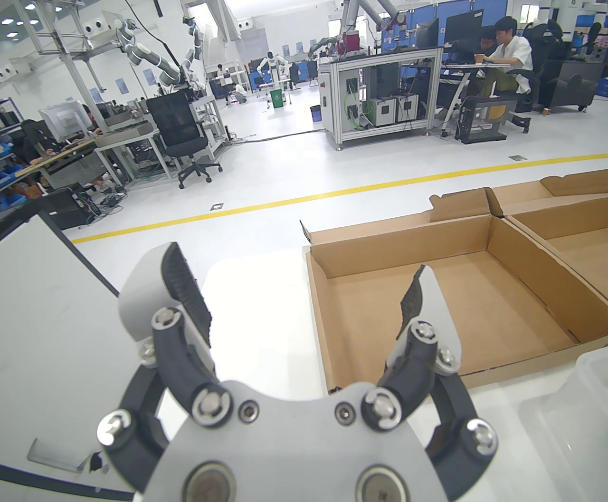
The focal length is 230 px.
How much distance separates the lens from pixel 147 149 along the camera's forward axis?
3.49m

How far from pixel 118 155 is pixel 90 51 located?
1432 millimetres

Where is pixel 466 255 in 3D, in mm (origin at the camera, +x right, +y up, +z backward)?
(297, -1, -388)

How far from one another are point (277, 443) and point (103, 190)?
447.8 centimetres

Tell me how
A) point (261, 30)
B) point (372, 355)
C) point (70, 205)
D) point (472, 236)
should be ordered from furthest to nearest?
point (261, 30) > point (70, 205) > point (472, 236) > point (372, 355)

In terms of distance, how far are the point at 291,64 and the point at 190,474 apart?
6796 mm

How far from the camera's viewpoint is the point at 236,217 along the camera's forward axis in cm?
208.4

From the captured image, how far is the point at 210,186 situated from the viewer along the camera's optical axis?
2.78 metres

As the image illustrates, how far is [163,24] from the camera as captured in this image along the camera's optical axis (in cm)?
376.1

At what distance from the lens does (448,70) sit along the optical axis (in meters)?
2.53

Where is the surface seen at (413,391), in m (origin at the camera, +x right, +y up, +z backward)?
(0.035, -0.041, -0.066)

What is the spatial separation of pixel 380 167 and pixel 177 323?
2.63 metres

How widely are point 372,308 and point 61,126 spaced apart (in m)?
4.50

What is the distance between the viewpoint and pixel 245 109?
543.9 centimetres

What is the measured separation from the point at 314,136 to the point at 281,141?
0.54m

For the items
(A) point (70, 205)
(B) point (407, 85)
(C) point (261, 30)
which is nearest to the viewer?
(A) point (70, 205)

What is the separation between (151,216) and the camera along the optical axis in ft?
8.04

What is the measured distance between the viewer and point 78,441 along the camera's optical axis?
0.33 metres

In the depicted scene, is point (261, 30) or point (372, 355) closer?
point (372, 355)

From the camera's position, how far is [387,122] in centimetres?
277.7

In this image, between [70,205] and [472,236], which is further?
[70,205]

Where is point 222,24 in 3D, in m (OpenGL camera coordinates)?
(-1.531, 4.713, -4.343)

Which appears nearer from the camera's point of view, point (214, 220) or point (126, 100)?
point (214, 220)
